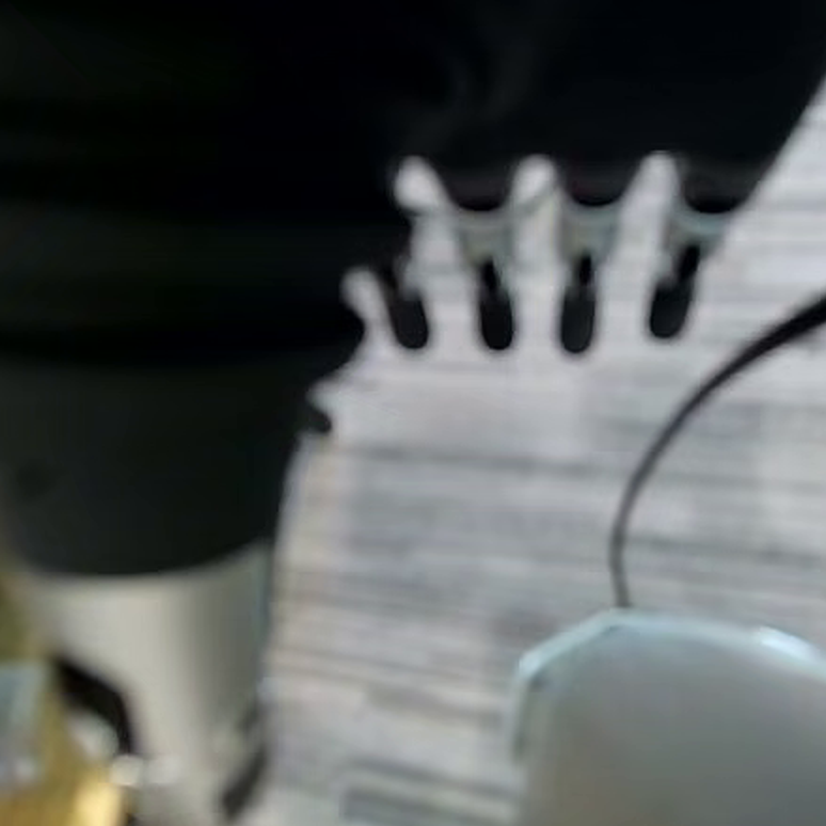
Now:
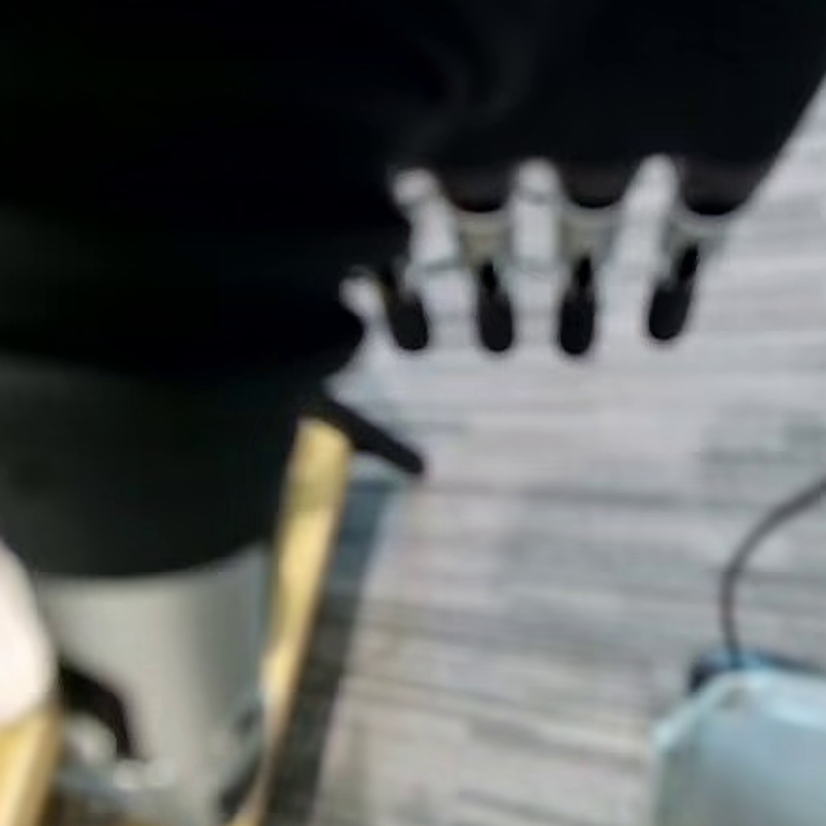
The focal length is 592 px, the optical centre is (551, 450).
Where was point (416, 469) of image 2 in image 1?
[325, 429]
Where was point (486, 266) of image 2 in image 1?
on the gripper
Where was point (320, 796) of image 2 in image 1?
hidden
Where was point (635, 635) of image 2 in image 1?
[540, 600]
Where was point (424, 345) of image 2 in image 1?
on the gripper
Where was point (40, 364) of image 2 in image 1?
on the gripper
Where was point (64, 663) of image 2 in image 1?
on the gripper
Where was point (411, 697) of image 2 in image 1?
[308, 663]
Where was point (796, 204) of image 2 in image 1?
hidden
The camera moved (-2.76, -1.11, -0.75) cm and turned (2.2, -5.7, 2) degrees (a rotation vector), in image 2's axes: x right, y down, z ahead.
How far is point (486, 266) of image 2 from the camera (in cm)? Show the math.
In image 1: it moves with the camera, so can't triangulate
Depth by eye ≈ 14.8 cm
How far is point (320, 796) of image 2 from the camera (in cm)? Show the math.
In image 1: hidden, so can't triangulate
Depth by eye ≈ 56.1 cm
